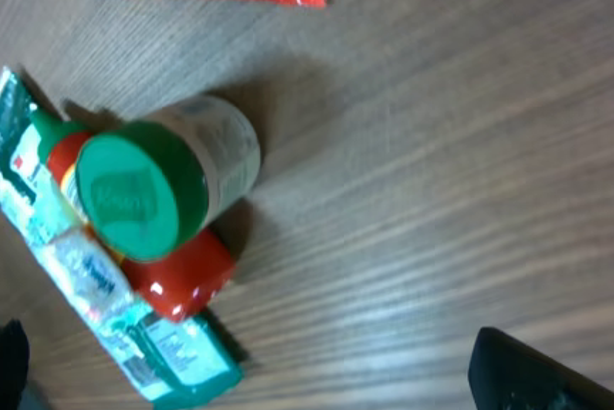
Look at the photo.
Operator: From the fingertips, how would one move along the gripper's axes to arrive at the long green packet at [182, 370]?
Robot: left by 5.4 cm, down by 22.1 cm, forward by 19.9 cm
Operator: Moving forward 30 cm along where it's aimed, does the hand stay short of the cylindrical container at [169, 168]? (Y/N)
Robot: N
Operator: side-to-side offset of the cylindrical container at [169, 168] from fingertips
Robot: left by 3.5 cm
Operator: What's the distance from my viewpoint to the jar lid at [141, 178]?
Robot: 20.8 cm
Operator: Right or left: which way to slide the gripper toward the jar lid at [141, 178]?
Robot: left
